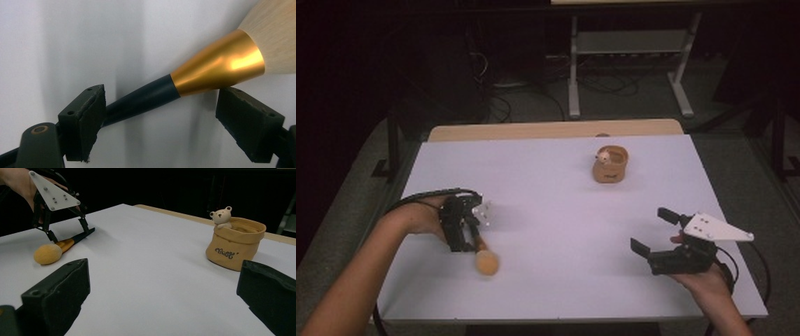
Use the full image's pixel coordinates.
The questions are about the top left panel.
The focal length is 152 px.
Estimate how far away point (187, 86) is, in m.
0.083
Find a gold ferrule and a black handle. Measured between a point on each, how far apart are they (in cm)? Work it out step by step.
Gold ferrule: pixel (220, 63), depth ≈ 7.6 cm
Black handle: pixel (147, 100), depth ≈ 9.0 cm
Gap in the image plane ≈ 4.2 cm
Depth gap = 9.0 − 7.6 = 1.4 cm
Total distance = √(gap in the image plane² + depth gap²) = √(4.2² + 1.4²) = 4.4 cm
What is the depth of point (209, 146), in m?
0.120
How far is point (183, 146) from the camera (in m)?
0.122
